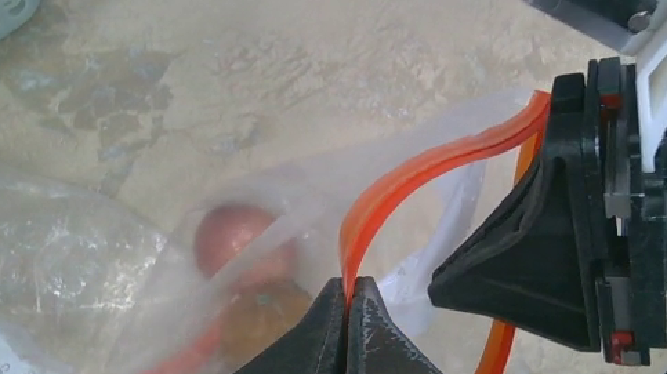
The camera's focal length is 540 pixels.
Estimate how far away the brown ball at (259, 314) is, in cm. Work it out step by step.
Physical span ~ 6.3 cm
Endpoints: (221, 344), (297, 286)
Span in the image = sqrt((297 - 221)**2 + (344 - 286)**2) = 96 px
Distance from the camera = focal length * physical span / span in the image = 540 * 6.3 / 96 = 35.4 cm
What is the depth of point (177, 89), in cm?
39.0
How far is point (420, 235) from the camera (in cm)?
41.8
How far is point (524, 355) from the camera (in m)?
0.420
